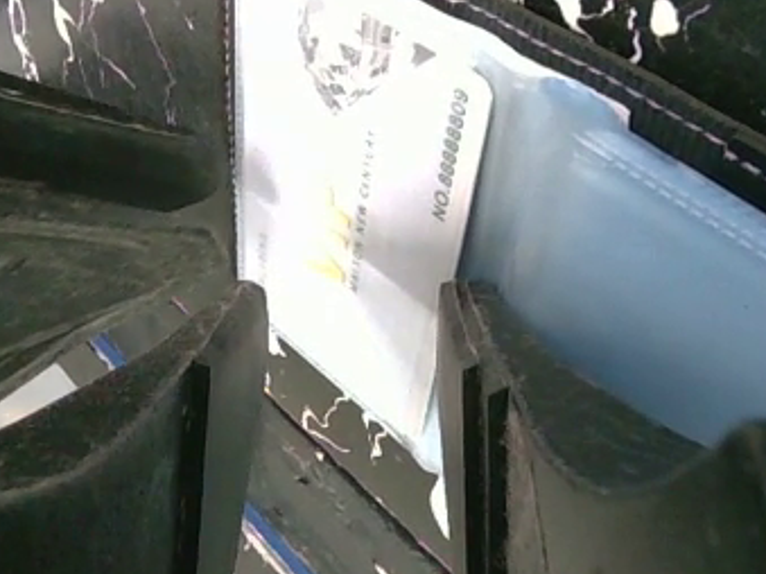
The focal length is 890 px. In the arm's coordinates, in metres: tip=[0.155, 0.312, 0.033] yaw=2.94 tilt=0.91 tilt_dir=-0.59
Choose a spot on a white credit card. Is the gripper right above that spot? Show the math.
White credit card: at (360, 118)
Where the gripper would land: (408, 266)
Error right in the picture ≈ -0.012 m
Error up in the picture ≈ 0.024 m
Picture right, in the arm's axes = (cos(yaw), sin(yaw)) = (cos(2.94), sin(2.94)) = (-0.980, 0.200)
Picture up, in the arm's axes = (-sin(yaw), cos(yaw)) = (-0.200, -0.980)
Move = error right × picture right + error up × picture up = -0.012 × (-0.980, 0.200) + 0.024 × (-0.200, -0.980) = (0.007, -0.026) m
Goal = tip + move = (0.155, 0.312) + (0.007, -0.026) = (0.162, 0.286) m
Length of the move = √(0.007² + (-0.026)²) = 0.027 m
Lined up (within 0.02 m)? 0.027 ≥ 0.02, so no
